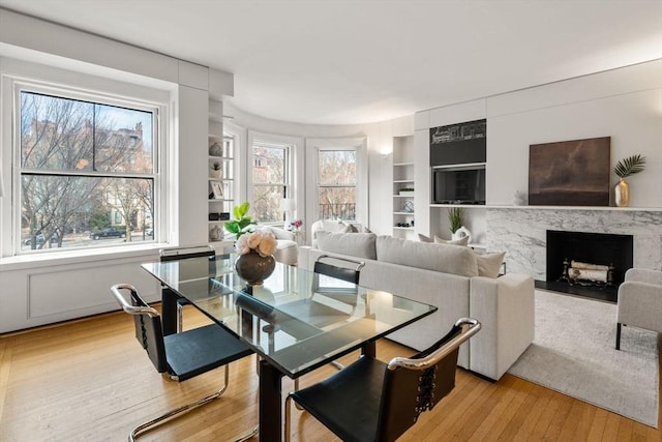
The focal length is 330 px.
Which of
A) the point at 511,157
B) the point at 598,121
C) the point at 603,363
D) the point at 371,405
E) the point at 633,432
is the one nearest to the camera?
the point at 371,405

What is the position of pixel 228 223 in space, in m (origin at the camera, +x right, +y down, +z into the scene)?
(-1.45, 0.03, 4.68)

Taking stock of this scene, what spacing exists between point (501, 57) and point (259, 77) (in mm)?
2882

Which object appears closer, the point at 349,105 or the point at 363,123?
the point at 349,105

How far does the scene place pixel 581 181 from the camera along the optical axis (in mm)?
4332

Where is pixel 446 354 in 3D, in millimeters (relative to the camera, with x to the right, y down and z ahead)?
(343, 397, 985)

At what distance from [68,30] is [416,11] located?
3.11 meters

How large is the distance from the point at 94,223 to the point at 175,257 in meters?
1.50

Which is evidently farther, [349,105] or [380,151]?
[380,151]

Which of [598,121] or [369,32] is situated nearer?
[369,32]

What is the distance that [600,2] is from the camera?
105 inches

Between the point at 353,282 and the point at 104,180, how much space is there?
313cm

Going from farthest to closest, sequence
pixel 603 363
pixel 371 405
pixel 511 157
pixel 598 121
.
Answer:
pixel 511 157
pixel 598 121
pixel 603 363
pixel 371 405

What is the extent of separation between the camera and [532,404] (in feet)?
6.37

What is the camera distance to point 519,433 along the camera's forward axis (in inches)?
67.0

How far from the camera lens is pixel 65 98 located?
3367 millimetres

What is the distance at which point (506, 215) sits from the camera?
506cm

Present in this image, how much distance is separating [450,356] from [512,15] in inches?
120

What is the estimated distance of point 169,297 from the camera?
237 cm

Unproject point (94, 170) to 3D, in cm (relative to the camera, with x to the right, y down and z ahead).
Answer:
(-252, -54, 352)

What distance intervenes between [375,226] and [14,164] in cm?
550

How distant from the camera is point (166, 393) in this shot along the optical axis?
80.6 inches

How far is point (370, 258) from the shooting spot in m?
2.88
